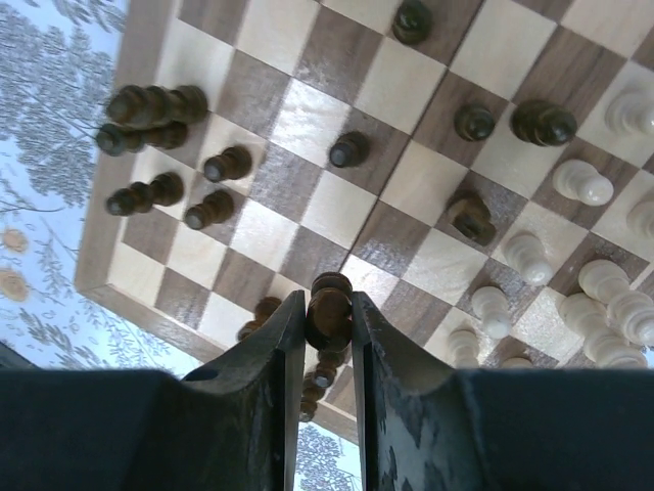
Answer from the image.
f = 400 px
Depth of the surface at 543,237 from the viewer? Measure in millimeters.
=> ~178 millimeters
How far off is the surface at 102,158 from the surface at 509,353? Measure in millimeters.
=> ~236 millimeters
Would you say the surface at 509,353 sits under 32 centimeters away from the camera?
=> Yep
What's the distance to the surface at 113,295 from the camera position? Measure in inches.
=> ~9.6 inches
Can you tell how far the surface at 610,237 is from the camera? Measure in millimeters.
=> ~172 millimeters
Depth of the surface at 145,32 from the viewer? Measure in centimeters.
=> ~18.5 centimeters
